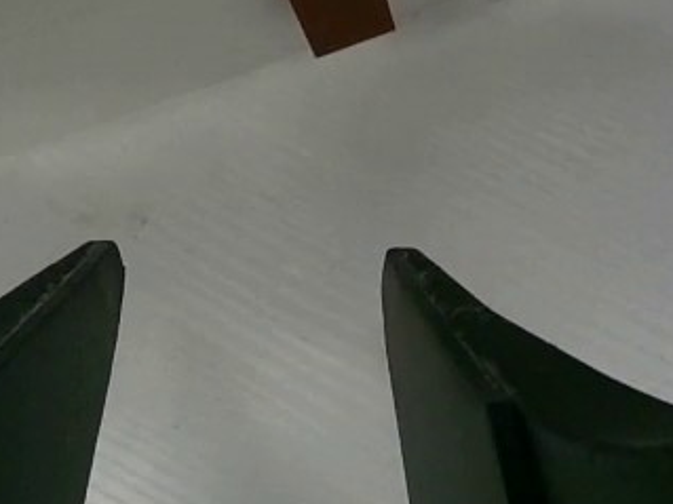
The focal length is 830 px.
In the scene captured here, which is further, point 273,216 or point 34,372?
point 273,216

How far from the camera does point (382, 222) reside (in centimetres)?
21.9

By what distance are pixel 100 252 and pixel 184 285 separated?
0.085 m

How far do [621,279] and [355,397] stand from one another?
0.073 m

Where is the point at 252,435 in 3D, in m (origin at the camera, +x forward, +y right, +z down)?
(0.221, -0.022, 0.048)

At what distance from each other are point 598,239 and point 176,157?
11.3 cm

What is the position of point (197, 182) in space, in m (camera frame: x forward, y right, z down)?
(0.225, -0.038, -0.019)

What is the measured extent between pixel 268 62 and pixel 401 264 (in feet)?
0.325

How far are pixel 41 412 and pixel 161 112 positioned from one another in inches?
5.24

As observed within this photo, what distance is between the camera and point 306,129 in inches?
8.74

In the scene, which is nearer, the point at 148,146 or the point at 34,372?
the point at 34,372

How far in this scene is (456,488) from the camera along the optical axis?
0.094 m

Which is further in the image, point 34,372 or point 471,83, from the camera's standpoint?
point 471,83

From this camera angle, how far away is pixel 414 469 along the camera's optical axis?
12.3cm

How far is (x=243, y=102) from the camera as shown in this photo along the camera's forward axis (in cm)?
22.3

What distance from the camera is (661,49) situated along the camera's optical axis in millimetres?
213

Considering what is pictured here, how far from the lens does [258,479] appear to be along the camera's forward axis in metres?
0.221

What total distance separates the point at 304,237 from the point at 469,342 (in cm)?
12.6

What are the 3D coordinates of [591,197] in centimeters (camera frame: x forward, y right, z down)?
(21.4, 6.5, -1.4)

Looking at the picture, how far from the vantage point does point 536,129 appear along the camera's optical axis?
216mm

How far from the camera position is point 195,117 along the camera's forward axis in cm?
22.3
